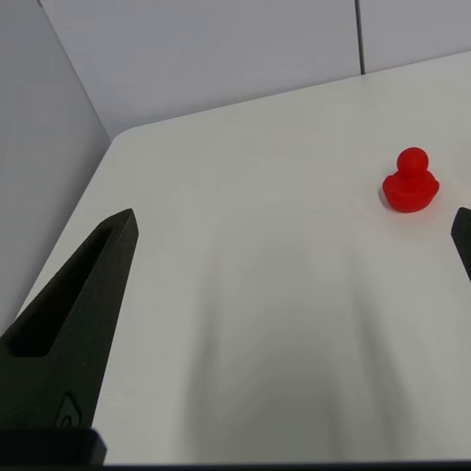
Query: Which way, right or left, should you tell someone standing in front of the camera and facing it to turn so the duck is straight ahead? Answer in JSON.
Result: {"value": "left"}
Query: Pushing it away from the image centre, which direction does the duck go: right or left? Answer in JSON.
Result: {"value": "right"}
